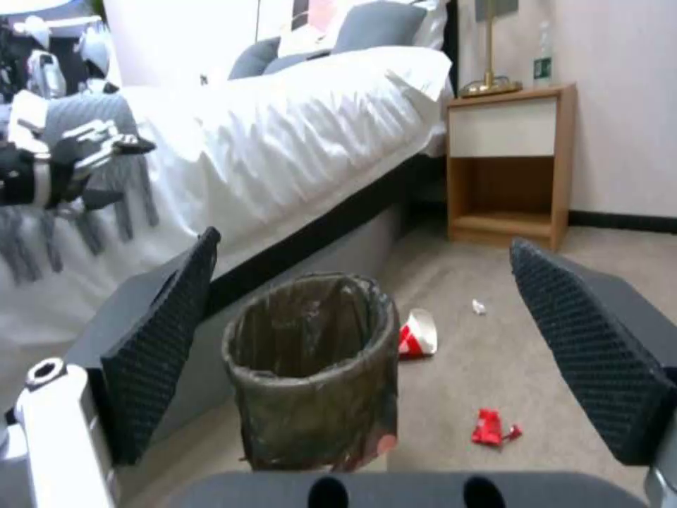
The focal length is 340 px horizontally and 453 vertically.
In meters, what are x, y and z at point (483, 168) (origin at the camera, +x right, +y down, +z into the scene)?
(0.620, -0.272, 1.452)

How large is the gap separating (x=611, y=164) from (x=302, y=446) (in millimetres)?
1409

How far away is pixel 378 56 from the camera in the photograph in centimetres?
109.3

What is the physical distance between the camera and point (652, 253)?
110.1 cm

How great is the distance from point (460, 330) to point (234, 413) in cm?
58.7

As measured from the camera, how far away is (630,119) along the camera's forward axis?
1.173m

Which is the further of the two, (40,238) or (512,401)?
(512,401)

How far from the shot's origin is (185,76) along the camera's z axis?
2860 mm

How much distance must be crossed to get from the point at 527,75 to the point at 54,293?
1.531 m

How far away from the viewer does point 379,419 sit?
1.402 feet

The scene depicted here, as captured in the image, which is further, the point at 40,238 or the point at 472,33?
the point at 472,33

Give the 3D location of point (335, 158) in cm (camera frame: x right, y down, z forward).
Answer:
(-0.7, -18.5, 88.3)

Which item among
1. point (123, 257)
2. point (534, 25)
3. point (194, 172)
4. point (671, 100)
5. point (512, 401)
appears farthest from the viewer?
point (534, 25)

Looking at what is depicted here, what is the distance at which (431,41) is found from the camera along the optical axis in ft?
4.492

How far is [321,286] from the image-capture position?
60.2 centimetres

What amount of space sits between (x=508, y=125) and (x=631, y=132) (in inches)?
17.91

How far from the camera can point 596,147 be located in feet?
4.116

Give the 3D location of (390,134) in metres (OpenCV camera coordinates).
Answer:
(0.160, -0.275, 1.046)

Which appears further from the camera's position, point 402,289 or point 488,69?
point 488,69

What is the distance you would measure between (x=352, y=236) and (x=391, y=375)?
64.3 centimetres

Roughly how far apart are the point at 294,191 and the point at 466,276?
0.654 m

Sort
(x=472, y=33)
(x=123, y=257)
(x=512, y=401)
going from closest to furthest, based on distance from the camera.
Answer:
(x=123, y=257) < (x=512, y=401) < (x=472, y=33)

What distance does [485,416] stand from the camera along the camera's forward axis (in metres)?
0.654
